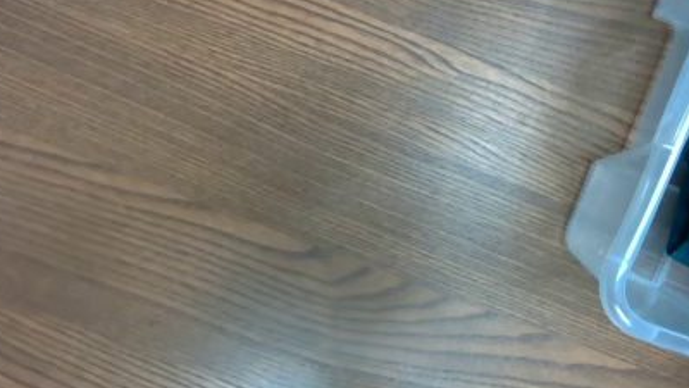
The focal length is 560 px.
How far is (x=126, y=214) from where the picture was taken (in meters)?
0.413

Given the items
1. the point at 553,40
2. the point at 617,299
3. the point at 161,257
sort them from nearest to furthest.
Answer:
the point at 617,299
the point at 553,40
the point at 161,257

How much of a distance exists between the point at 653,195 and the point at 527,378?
0.198 metres

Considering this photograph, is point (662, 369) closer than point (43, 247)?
Yes

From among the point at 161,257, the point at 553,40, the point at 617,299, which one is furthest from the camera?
the point at 161,257

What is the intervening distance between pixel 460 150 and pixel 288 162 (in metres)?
0.121

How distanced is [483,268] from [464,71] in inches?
5.43

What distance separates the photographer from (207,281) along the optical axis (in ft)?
1.349

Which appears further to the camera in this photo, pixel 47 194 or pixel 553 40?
pixel 47 194

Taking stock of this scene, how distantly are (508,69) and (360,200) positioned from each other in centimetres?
13.6

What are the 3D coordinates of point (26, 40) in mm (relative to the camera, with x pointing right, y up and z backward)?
(-219, 105, -413)

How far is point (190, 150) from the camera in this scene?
40.6cm

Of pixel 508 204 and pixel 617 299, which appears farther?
pixel 508 204

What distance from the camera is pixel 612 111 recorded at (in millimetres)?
377

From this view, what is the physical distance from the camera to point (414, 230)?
39.5cm

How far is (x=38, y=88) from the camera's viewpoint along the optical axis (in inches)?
16.32

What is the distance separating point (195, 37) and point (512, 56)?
0.714 ft

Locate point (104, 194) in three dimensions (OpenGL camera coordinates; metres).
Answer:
(-0.170, -0.001, -0.414)

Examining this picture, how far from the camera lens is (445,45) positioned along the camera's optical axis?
38.6 centimetres

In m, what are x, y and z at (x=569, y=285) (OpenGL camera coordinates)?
(0.162, -0.066, -0.387)

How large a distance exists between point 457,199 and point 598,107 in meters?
0.116

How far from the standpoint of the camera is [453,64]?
0.386 meters

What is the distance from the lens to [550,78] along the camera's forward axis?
38.0 centimetres
